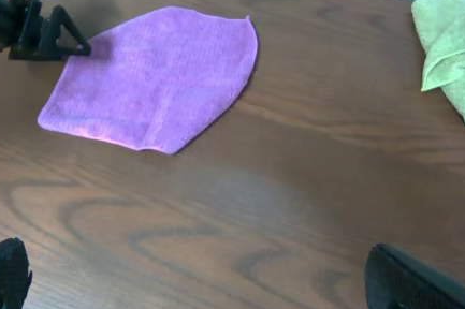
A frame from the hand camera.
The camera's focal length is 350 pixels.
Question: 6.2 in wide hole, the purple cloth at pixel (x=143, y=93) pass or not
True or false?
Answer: false

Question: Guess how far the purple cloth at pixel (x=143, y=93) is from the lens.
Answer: 21.1 in.

